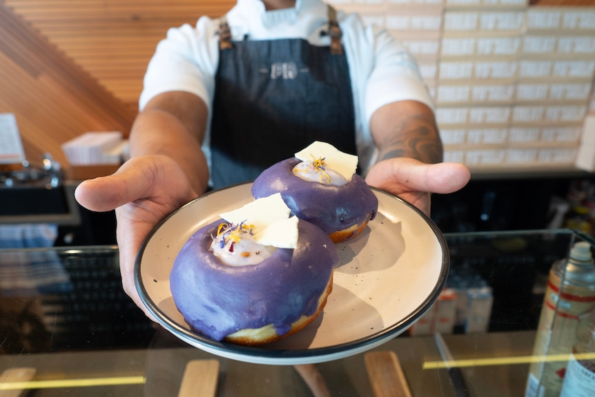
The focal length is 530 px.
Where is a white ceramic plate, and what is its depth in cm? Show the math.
Location: (358, 288)
Edge pixels: (137, 280), (444, 283)
Size in the image = sqrt((444 - 137)^2 + (283 - 280)^2) = 307 px
Real size ≈ 20.5 cm
Depth = focal length * real size / size in the image = 530 * 20.5 / 307 = 35.4 cm
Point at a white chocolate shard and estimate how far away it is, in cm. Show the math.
Location: (267, 221)
Edge pixels: (219, 214), (297, 233)
Size in the image = sqrt((297 - 219)^2 + (233 - 214)^2) = 80 px
Real size ≈ 5.2 cm
Depth = focal length * real size / size in the image = 530 * 5.2 / 80 = 34.5 cm
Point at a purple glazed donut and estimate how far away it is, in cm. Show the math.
Location: (252, 288)
Edge pixels: (174, 298), (331, 277)
Size in the image = sqrt((331 - 174)^2 + (298 - 277)^2) = 158 px
Real size ≈ 9.5 cm
Depth = focal length * real size / size in the image = 530 * 9.5 / 158 = 31.9 cm
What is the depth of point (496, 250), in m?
0.470
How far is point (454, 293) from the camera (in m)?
0.435
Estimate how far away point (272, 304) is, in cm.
30.8
